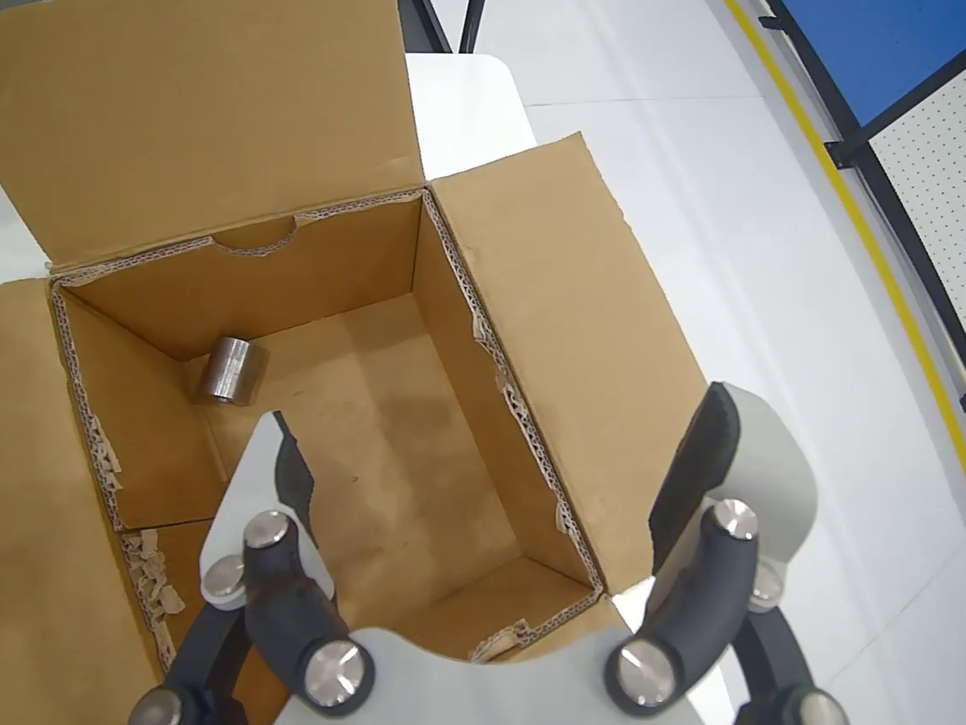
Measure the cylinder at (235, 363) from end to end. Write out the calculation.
Actual size ≈ 5.5 cm
Edge pixels: (221, 403), (244, 340)
Size in the image = √((244 - 221)² + (403 - 340)²) = 67 px
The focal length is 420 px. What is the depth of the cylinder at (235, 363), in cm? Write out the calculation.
Distance from the camera = focal length · actual size / size in the image = 420 · 5.5 / 67 = 34.5 cm
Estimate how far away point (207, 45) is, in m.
0.197
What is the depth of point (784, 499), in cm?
7.7
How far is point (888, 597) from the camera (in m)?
1.297
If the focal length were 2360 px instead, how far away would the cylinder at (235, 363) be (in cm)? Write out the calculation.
Distance from the camera = focal length · actual size / size in the image = 2360 · 5.5 / 67 = 193.7 cm
